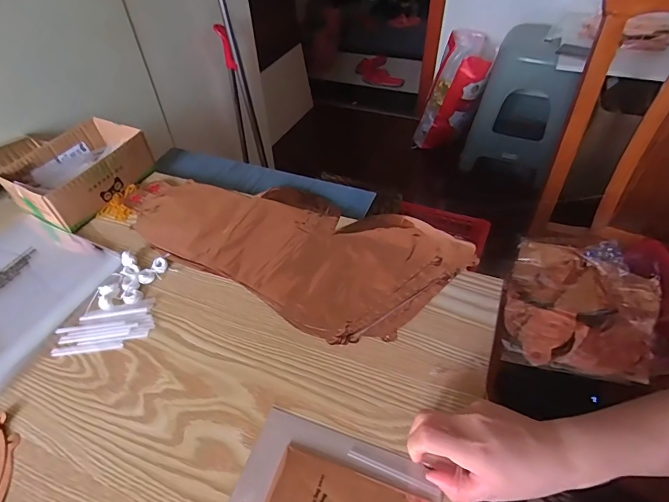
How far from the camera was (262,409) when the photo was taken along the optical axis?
399 millimetres

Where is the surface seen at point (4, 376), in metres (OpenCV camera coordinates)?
(-0.366, 0.139, 0.425)

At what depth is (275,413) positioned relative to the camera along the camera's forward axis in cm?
39.6

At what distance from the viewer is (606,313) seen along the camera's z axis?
2.804 ft

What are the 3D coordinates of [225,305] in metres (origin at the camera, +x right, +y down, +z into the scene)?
(-0.132, 0.065, 0.486)

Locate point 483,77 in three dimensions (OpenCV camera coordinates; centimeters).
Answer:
(66.3, -78.1, 190.3)

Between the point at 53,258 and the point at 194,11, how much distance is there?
788 mm

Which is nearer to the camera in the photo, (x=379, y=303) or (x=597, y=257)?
(x=379, y=303)

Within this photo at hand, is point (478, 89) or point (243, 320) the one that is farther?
point (478, 89)

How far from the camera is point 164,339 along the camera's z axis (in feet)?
1.491

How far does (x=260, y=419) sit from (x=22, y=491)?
0.222 metres

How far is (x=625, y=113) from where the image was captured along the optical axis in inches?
64.57

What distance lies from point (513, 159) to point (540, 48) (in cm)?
47.0

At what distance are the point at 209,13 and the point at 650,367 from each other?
48.54 inches

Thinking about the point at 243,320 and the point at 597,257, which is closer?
the point at 243,320

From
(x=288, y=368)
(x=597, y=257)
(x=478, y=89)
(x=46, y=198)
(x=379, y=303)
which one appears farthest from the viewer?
(x=478, y=89)

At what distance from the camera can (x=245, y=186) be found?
0.686 metres

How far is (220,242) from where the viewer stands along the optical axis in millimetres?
547

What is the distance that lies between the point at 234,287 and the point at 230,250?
62mm

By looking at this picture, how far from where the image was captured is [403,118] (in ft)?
8.104

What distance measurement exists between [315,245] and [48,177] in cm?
44.7

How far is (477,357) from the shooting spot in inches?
17.13

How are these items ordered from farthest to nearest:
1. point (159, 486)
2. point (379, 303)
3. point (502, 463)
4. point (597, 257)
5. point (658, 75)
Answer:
point (658, 75) > point (597, 257) > point (379, 303) > point (159, 486) > point (502, 463)
